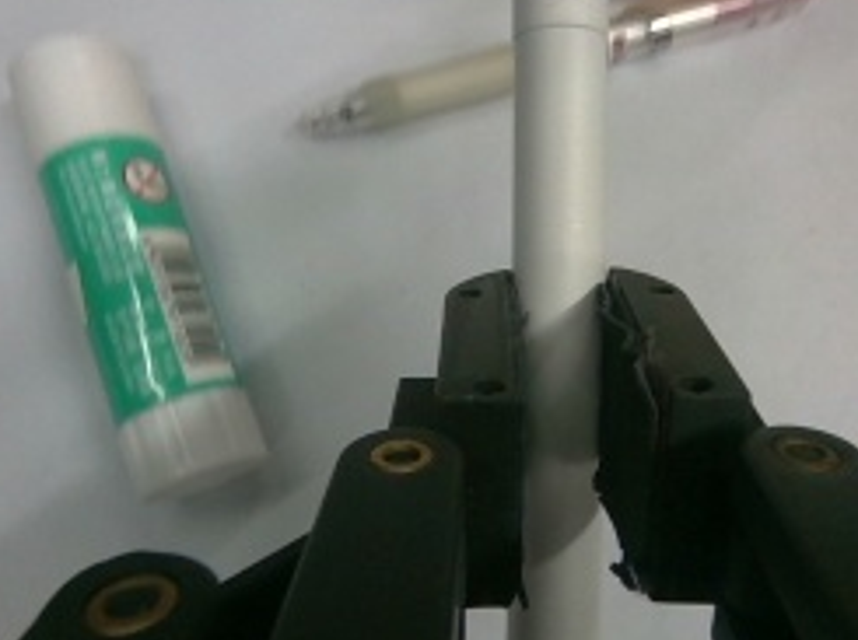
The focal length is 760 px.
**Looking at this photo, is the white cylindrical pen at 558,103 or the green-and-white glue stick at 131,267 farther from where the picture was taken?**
The green-and-white glue stick is further away.

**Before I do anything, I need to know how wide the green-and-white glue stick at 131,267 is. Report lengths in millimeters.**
Best guess: 21 mm.

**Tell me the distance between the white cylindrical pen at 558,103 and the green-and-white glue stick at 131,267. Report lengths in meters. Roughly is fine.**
My estimate is 0.10 m.

